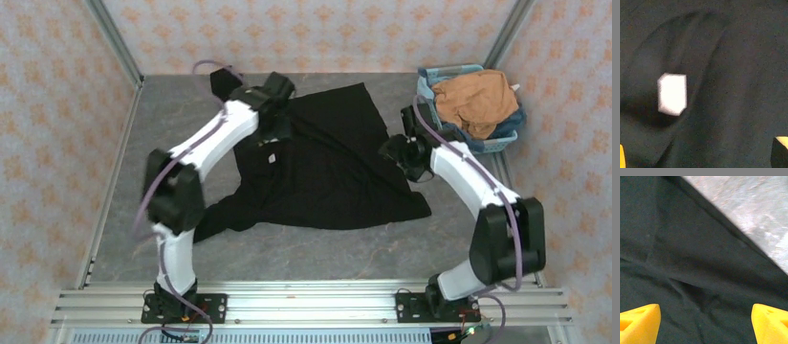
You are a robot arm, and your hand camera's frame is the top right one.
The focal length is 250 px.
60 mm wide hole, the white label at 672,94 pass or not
yes
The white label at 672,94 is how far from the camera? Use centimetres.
20.8 cm from the camera.
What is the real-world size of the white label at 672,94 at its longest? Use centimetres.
Around 3.5 cm long.
